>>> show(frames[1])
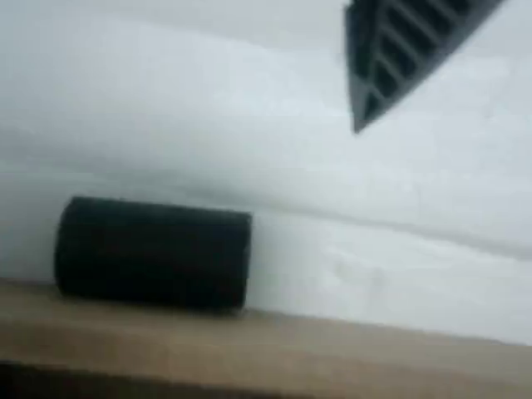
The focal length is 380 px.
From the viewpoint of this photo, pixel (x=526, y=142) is 138 millimeters away.
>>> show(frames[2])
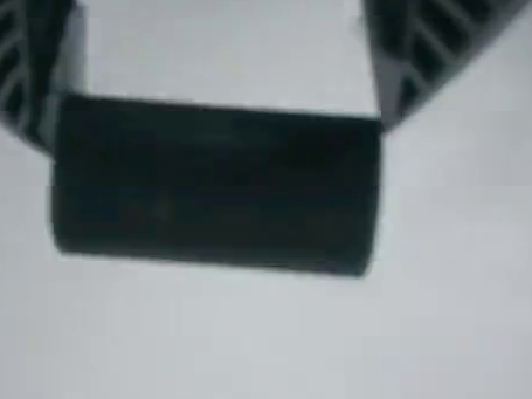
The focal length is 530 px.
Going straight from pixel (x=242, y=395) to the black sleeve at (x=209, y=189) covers 202 millimeters.
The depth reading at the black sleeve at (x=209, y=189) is 99 millimeters.
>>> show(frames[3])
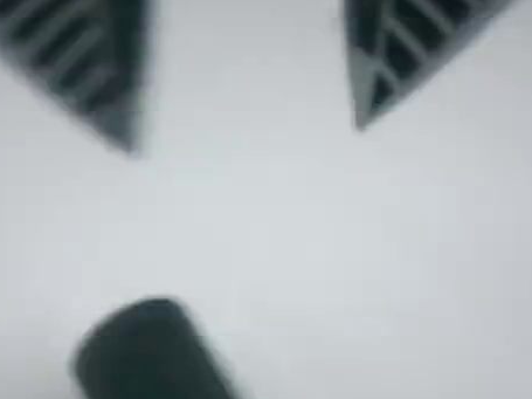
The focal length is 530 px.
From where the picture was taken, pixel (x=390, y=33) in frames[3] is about 84 millimeters away.
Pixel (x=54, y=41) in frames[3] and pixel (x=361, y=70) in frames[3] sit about 49 millimeters from each other.
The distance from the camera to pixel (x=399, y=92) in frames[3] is 90 millimeters.
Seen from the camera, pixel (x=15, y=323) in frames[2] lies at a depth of 249 millimeters.
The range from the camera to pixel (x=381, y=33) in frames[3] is 83 millimeters.
